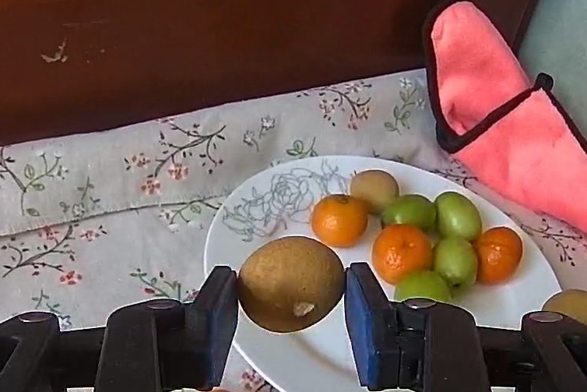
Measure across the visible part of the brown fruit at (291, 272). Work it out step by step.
True size ≈ 2.5 cm
Opposite edges: (291, 236), (291, 331)
Apparent size = 331 - 236 = 95 px
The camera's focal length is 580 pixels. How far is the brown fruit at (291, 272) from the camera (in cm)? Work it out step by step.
Depth = focal length × true size / apparent size = 580 × 2.5 / 95 = 15.3 cm
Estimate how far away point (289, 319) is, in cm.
14.0
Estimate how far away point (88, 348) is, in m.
0.093
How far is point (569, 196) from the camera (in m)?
0.380
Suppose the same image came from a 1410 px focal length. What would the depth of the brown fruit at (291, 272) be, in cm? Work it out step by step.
Depth = focal length × true size / apparent size = 1410 × 2.5 / 95 = 37.1 cm
